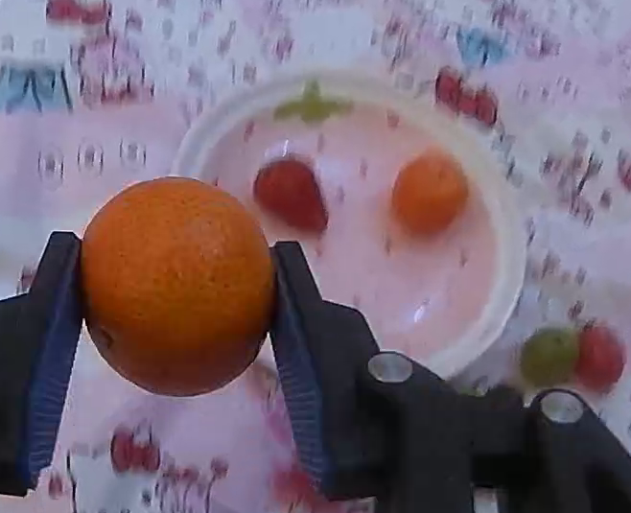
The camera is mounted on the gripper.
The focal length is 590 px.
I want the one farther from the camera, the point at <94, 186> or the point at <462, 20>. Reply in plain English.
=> Looks like the point at <462, 20>.
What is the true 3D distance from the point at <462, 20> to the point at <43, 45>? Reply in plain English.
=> Looks like 30.9 centimetres.
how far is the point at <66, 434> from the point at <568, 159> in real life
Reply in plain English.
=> approx 34.1 centimetres
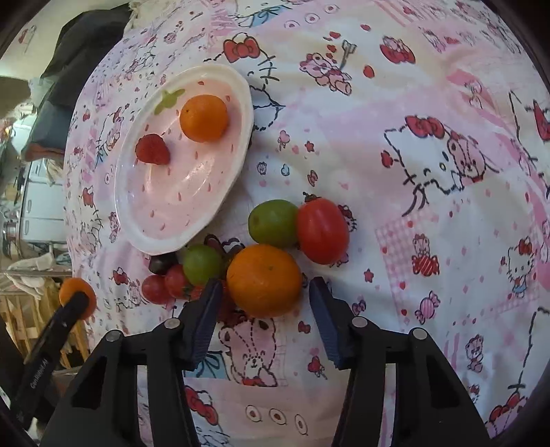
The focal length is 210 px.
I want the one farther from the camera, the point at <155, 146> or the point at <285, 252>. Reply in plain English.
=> Looks like the point at <155, 146>.
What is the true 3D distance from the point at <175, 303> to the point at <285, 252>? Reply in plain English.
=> Looks like 12.6 centimetres.
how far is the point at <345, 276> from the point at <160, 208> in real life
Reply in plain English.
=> approx 18.7 centimetres
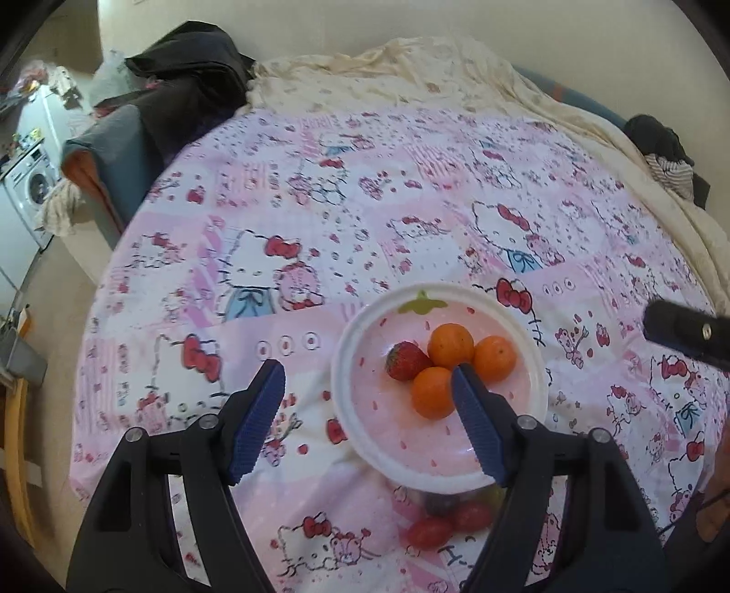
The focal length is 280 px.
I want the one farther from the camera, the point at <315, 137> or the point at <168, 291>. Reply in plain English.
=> Looks like the point at <315, 137>.
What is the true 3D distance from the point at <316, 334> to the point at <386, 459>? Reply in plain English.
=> Looks like 12.3 centimetres.
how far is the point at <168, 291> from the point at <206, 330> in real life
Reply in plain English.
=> approx 7.0 centimetres
